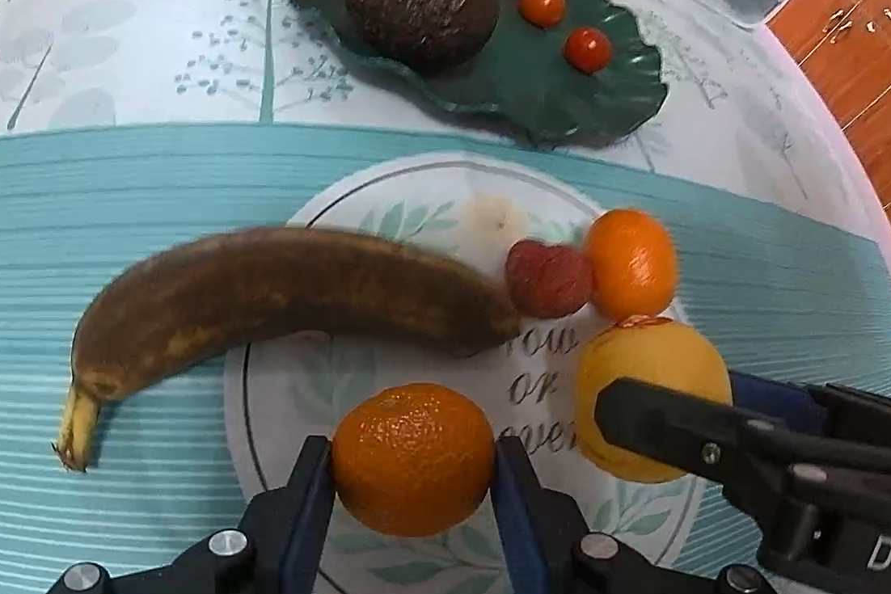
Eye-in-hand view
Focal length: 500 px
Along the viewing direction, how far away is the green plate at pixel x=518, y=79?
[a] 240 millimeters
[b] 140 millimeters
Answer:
a
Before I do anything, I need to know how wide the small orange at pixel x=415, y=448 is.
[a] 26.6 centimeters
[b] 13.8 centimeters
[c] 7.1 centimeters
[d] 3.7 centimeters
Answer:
d
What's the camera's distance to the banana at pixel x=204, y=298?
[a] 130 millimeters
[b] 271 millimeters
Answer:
a
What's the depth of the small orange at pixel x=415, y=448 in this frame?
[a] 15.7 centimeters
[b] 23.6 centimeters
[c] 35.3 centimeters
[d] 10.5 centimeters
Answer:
d
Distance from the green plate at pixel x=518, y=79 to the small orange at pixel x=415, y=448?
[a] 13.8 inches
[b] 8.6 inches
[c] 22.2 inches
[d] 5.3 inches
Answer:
b
